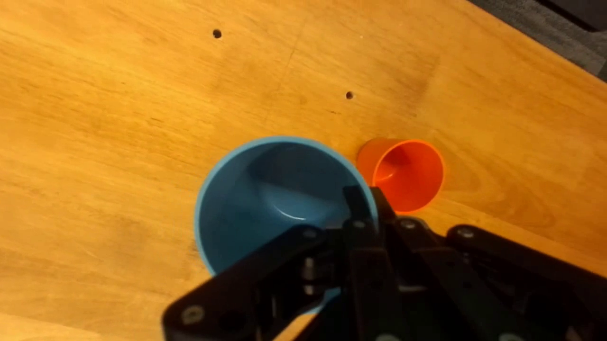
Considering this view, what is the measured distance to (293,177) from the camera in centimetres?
20.2

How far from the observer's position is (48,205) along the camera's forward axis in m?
0.387

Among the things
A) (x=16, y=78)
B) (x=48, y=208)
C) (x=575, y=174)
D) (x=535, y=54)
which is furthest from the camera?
(x=575, y=174)

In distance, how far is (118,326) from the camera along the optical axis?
434mm

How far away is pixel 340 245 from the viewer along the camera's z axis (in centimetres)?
12.1

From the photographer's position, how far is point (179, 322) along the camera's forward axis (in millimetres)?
80

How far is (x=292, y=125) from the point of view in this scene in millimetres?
414

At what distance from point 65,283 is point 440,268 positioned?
1.508ft

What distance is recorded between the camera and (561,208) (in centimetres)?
50.9

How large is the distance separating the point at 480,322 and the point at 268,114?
1.168 feet

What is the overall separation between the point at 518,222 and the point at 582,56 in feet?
3.894

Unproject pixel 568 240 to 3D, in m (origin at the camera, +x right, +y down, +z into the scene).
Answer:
(0.399, 0.104, 0.525)

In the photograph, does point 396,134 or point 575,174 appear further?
point 575,174

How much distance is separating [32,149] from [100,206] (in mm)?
89

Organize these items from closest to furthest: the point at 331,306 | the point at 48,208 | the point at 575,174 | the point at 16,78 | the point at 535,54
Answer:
the point at 331,306
the point at 16,78
the point at 48,208
the point at 535,54
the point at 575,174

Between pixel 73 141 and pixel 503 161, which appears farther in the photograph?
pixel 503 161

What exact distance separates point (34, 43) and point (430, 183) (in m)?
0.448

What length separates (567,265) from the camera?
10.4cm

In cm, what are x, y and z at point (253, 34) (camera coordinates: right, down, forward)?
(-5.6, -15.2, 38.4)

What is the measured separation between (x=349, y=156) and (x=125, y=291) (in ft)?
1.054

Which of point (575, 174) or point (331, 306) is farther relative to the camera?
point (575, 174)

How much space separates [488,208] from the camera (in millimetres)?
489

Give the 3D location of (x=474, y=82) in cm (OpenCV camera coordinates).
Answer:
(21.5, -11.4, 44.1)
